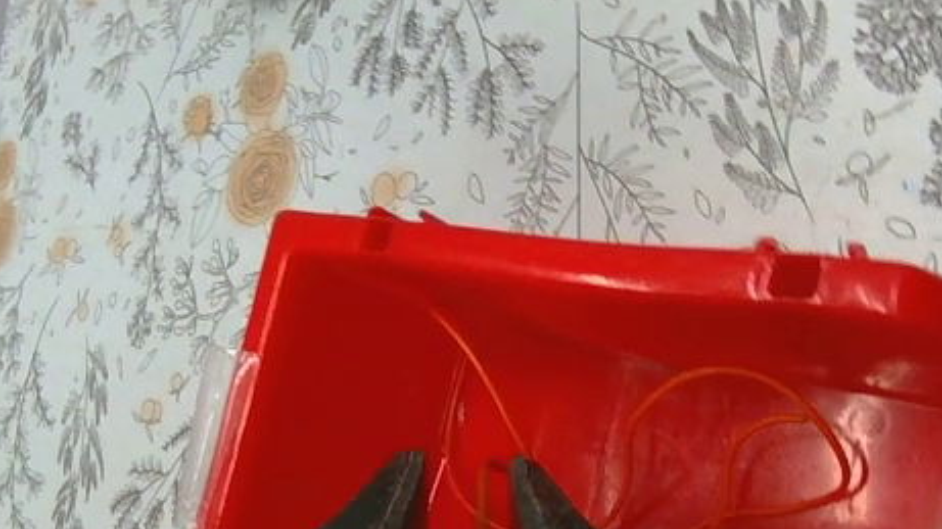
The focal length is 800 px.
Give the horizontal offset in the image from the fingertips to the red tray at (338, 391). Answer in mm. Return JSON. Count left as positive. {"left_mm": 34}
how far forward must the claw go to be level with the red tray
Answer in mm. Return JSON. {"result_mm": 48}
